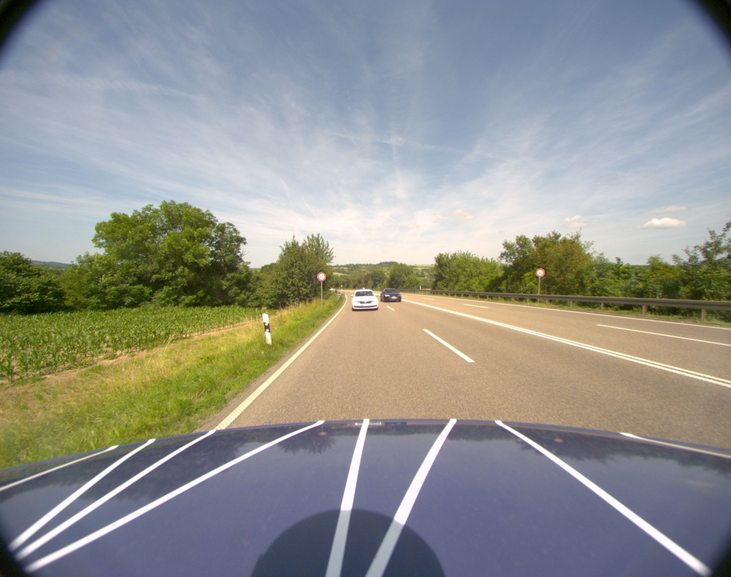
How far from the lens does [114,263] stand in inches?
943

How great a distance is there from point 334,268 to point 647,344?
60769 millimetres

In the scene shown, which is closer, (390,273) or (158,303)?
(158,303)

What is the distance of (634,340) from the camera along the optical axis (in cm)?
739

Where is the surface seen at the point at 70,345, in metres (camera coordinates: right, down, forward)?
(-10.43, 1.91, 9.04)

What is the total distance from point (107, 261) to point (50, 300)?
5.27 m

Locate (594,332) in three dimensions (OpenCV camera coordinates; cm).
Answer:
(761, 139, 859)

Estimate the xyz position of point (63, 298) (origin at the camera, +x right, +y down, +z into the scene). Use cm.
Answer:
(-2392, 57, 2023)

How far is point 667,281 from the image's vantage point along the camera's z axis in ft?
45.2

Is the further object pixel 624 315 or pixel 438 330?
pixel 624 315

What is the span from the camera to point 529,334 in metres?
8.51

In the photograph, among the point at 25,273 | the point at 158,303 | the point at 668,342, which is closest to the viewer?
the point at 668,342

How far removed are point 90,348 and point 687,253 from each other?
2529cm

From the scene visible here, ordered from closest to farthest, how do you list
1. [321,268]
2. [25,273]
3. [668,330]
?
[668,330], [25,273], [321,268]

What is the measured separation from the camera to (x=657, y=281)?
1337 cm

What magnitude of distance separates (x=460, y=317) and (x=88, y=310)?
28.4m

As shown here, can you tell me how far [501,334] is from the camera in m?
8.73

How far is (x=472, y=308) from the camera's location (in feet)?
60.2

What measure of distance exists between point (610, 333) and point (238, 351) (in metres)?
11.6

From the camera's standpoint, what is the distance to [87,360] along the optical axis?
9.03 metres

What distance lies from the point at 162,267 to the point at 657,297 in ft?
119

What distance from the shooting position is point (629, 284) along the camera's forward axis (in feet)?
49.0

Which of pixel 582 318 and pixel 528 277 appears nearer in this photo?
pixel 582 318
